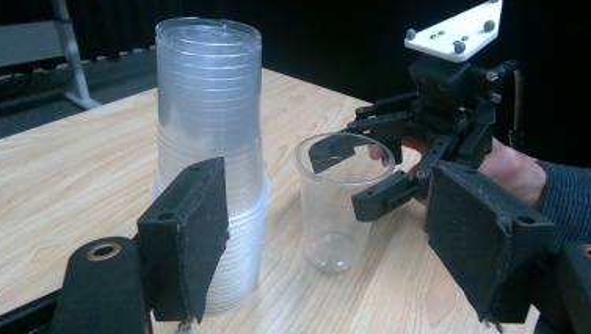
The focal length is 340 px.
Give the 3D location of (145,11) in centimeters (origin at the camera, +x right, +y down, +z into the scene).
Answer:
(-102.1, -105.2, 231.7)

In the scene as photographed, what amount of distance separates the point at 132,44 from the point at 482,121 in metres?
2.553

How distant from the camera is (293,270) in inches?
11.07

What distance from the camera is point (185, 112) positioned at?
165 millimetres

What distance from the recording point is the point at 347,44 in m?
0.984

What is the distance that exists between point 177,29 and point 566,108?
74.4 cm

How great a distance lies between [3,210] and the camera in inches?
11.63

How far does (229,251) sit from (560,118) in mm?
721

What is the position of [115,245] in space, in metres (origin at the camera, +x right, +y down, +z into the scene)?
(-0.037, 0.016, 0.070)

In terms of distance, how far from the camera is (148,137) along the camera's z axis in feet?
1.384

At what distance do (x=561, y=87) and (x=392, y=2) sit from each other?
429 mm

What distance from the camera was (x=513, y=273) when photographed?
70 millimetres

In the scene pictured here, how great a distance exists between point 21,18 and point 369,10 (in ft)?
5.717

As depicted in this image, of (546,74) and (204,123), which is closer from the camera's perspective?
(204,123)

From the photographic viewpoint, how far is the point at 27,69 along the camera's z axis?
178.7 centimetres

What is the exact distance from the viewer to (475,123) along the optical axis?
241 mm

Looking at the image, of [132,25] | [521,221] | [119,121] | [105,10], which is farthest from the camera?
[132,25]

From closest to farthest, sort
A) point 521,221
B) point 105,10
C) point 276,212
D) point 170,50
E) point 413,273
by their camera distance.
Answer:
point 521,221, point 170,50, point 413,273, point 276,212, point 105,10

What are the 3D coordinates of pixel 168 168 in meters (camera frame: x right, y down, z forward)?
(-0.068, 0.001, 0.183)

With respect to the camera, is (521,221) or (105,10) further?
(105,10)

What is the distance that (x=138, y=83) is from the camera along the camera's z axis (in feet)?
6.414

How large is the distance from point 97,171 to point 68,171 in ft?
0.093

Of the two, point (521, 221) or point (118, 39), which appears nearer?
point (521, 221)
